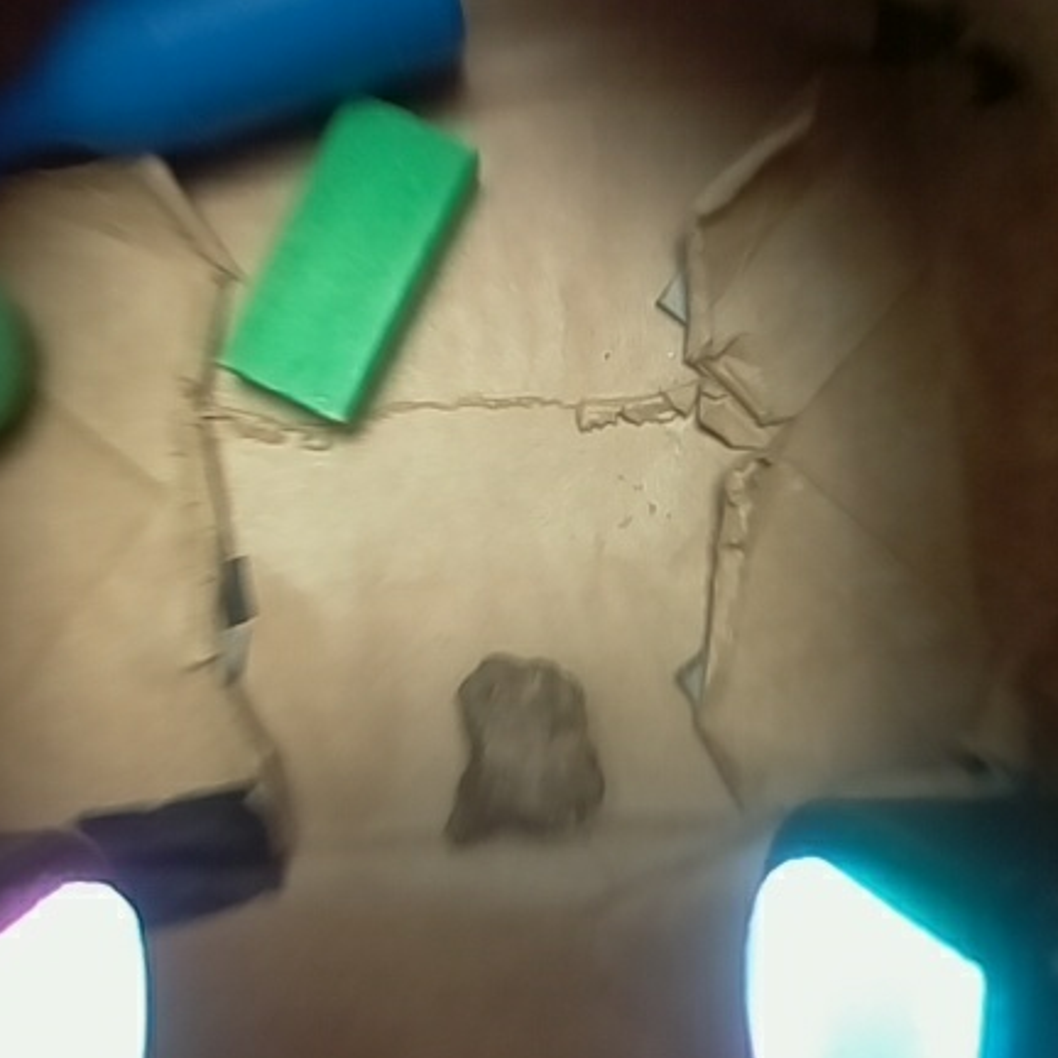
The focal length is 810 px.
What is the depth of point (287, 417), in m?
0.175
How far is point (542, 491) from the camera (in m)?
0.172
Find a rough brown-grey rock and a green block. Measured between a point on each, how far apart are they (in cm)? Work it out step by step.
Rough brown-grey rock: pixel (535, 780), depth ≈ 14.8 cm
Green block: pixel (329, 309), depth ≈ 16.0 cm
Offset across the image ≈ 9.9 cm
Depth offset = 16.0 - 14.8 = 1.2 cm
Total distance = √(offset across the image² + depth offset²) = √(9.9² + 1.2²) = 10.0 cm
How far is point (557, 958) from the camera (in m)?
0.171
